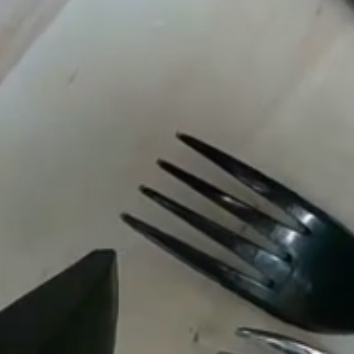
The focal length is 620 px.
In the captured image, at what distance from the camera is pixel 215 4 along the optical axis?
11.6cm

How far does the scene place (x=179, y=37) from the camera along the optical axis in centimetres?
11.6

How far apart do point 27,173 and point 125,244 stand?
0.023 meters

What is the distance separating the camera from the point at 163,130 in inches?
4.63

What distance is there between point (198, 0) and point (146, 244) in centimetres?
4.7

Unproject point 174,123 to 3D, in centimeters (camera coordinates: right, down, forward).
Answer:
(0.0, -1.0, 11.8)

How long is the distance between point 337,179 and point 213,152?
28 millimetres

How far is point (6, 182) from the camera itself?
0.374ft

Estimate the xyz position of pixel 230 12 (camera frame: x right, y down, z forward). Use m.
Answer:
(0.010, -0.031, 0.116)

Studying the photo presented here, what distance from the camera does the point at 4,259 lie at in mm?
116

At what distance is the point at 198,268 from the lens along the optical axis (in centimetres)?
11.9

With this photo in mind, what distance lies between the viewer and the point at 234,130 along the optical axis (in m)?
0.120

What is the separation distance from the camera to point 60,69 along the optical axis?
0.369 ft

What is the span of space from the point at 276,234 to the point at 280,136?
0.066ft

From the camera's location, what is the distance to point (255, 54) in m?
0.118

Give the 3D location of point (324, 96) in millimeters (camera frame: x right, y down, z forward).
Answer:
(29, -16, 122)

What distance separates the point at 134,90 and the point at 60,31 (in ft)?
0.056
